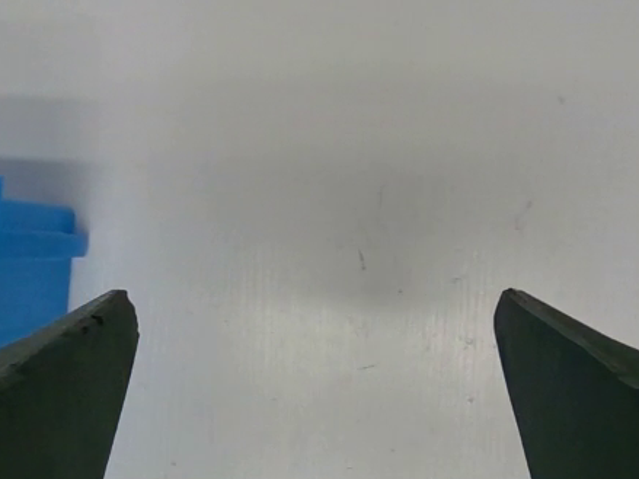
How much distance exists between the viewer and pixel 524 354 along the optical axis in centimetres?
13.2

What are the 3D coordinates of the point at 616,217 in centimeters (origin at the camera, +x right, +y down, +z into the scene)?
(18.6, -1.4, 39.2)

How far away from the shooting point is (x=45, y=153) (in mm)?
431

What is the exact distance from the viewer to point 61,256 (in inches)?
15.65

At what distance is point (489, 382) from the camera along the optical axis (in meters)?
0.40

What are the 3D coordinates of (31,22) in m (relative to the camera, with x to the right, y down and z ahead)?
(-0.201, -0.151, 0.433)

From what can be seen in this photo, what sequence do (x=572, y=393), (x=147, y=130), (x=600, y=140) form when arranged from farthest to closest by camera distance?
(x=147, y=130)
(x=600, y=140)
(x=572, y=393)

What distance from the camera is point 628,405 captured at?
0.289ft

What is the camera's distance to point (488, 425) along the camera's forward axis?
0.40m

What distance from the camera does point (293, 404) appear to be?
0.41m

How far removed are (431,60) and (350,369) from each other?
20.6cm

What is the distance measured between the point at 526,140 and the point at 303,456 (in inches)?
9.79

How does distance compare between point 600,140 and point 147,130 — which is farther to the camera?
point 147,130

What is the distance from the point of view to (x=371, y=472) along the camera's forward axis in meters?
0.41

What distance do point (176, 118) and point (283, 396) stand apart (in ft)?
0.65

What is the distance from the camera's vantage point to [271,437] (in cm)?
41.3

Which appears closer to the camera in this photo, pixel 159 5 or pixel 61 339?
pixel 61 339

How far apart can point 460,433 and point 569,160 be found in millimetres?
186

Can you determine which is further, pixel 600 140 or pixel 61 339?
pixel 600 140

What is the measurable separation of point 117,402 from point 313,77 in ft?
1.02

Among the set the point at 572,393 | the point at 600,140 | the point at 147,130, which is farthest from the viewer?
the point at 147,130

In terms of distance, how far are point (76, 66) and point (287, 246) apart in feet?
0.63

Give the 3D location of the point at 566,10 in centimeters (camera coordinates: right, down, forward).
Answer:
(15.8, -14.6, 39.6)
